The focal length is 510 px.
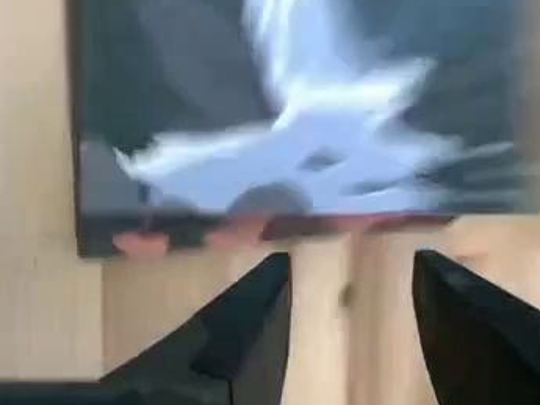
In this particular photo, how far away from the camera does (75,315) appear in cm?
16.6

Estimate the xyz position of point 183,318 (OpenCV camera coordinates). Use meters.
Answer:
(-0.029, 0.039, 0.178)

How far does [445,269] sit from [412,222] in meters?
0.12

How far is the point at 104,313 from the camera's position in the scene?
169 mm

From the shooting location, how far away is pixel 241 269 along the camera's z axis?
0.601ft

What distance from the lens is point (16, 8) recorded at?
154 millimetres

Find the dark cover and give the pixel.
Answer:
(299,80)

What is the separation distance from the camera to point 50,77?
15.9cm

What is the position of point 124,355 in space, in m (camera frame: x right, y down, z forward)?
(-0.047, 0.050, 0.173)

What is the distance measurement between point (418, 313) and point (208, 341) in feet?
0.17

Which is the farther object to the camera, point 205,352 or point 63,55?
point 63,55

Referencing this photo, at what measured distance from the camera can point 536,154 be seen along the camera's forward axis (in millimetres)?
237

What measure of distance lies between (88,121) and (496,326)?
0.13 metres

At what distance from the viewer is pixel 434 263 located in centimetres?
9.5

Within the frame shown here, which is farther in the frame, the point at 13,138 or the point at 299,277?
the point at 299,277

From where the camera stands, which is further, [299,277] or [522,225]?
[522,225]

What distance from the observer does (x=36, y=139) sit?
0.16 m

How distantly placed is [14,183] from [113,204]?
1.12 inches
